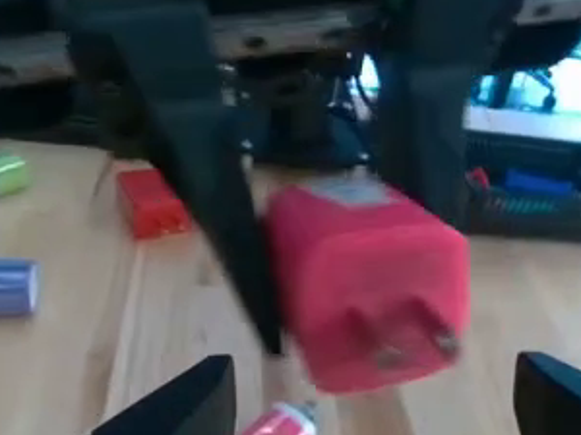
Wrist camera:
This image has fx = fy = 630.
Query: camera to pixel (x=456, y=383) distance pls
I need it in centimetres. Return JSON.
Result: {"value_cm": 39.3}
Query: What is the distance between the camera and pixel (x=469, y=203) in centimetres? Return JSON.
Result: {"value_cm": 52.1}
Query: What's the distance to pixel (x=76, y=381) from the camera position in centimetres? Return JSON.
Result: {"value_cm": 36.0}
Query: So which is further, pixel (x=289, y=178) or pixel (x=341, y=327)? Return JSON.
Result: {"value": "pixel (x=289, y=178)"}
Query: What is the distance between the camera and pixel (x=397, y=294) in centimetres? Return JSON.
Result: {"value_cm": 11.7}
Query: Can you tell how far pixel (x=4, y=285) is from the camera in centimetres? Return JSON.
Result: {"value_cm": 38.2}
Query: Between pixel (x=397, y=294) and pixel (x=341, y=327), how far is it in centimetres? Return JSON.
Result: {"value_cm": 1.2}
